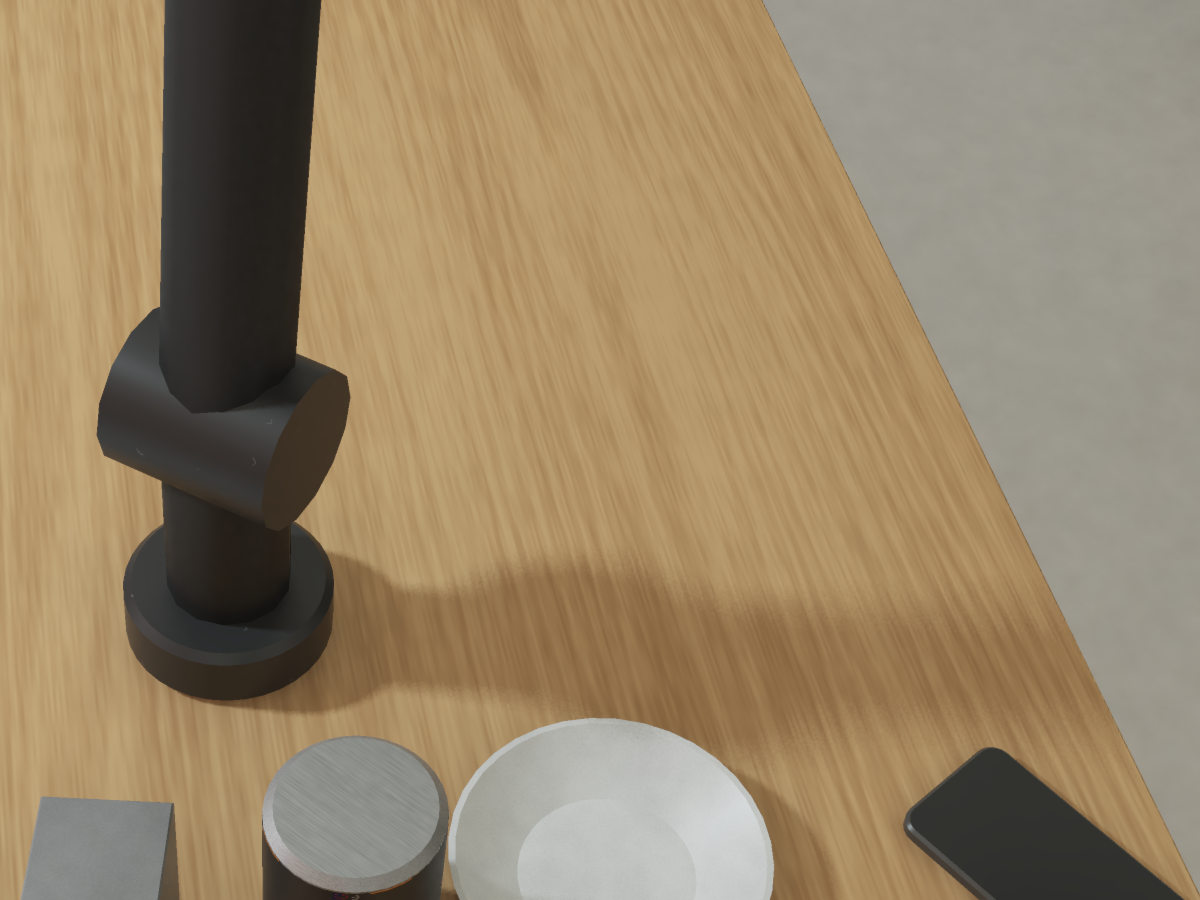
How far back from the lens is the point at column 146, row 502 in cm? Roughly is fine.
About 108 cm
From where this photo was taken, how far away is the point at column 798, row 401 in cm? Roughly is fine.
About 118 cm
Which is farther away in this picture, the point at column 473, row 790 or the point at column 61, row 282?
The point at column 61, row 282
depth of the point at column 299, row 489
(Unit: cm) Roughly is fine.
About 93 cm
How far into the scene is the point at column 562, row 515, counting from the camera in cm? Roughly is fine.
About 110 cm
What's the camera depth reading for the point at column 216, row 103 in cm? Roughly is fine.
About 79 cm
How much distance lies between the point at column 61, row 282 and the point at column 146, row 502, point to point in cm? Roughly is fine.
About 17 cm
